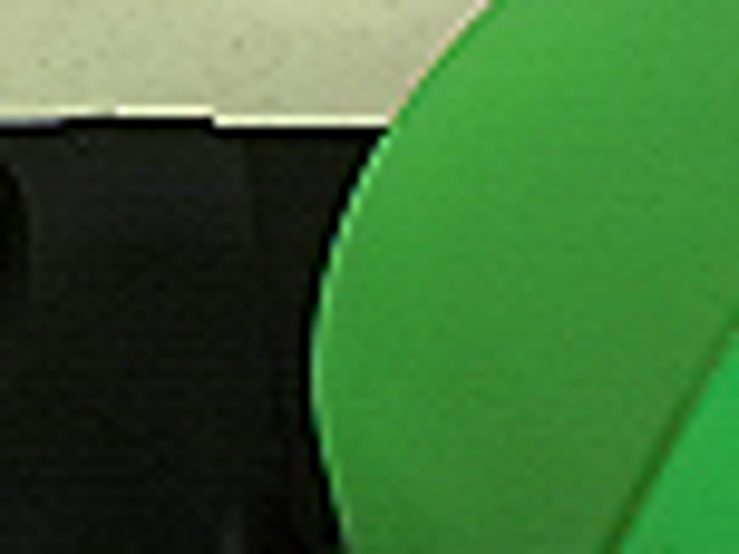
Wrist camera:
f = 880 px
From where this photo was taken, how far away is point (724, 140)?
a. 0.098 meters
b. 0.064 meters
a
Depth estimate for the lime-green bowl located at (685, 296), please.
a. 0.242 meters
b. 0.095 meters
c. 0.151 meters
d. 0.060 meters
b
Point (72, 403) is less than 0.2 meters from camera, true?
a. No
b. Yes
a
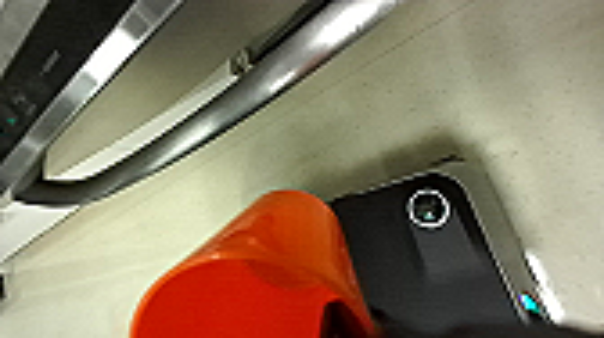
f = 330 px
From where this photo was taken, how far away is the orange bowl located at (257, 275)?
a. 0.090 meters
b. 0.176 meters
c. 0.046 meters
d. 0.342 meters
b
Depth estimate for point (332, 138), please.
a. 0.418 meters
b. 0.291 meters
c. 0.600 meters
d. 0.861 meters
d
Point (113, 59) is less than 0.5 meters from camera, true?
a. Yes
b. No
a
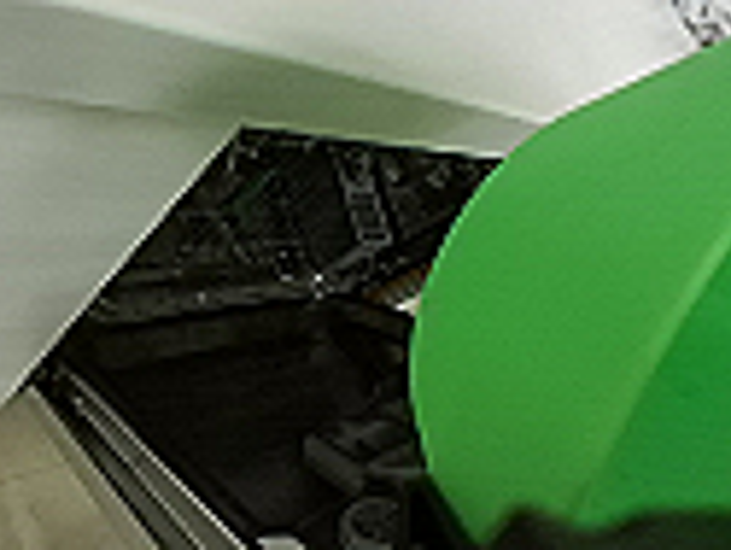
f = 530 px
From where this photo was taken, how far away is the green bowl located at (646, 295)?
a. 0.041 meters
b. 0.079 meters
b
Depth estimate for point (388, 236), please.
a. 0.616 meters
b. 0.416 meters
c. 1.349 meters
d. 0.911 meters
d
Point (570, 190) is less than 0.16 meters from camera, true?
a. Yes
b. No
a
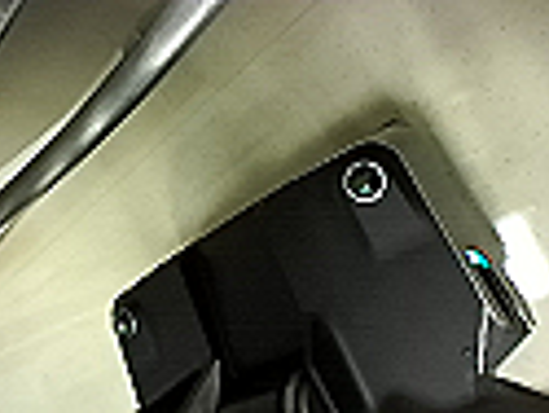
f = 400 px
From where this photo was taken, how far away is point (155, 257)?
a. 0.770 meters
b. 1.101 meters
c. 0.539 meters
d. 0.377 meters
b
Depth estimate for the curved grey metal bar located at (76, 116), please.
a. 0.419 meters
b. 0.262 meters
b
Point (155, 226) is less than 1.7 meters from camera, true?
a. Yes
b. No
a
